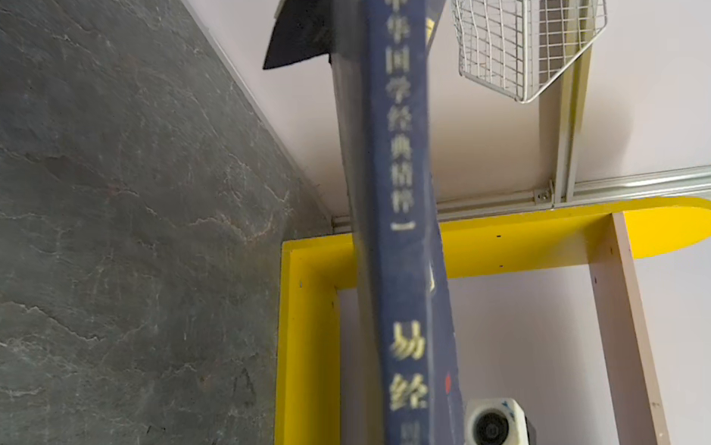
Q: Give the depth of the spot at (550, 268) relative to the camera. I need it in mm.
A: 740 mm
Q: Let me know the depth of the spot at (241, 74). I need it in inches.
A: 24.5 in
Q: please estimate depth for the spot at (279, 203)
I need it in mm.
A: 663 mm
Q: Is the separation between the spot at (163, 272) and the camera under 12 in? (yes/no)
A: No
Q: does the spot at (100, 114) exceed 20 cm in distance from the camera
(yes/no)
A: Yes
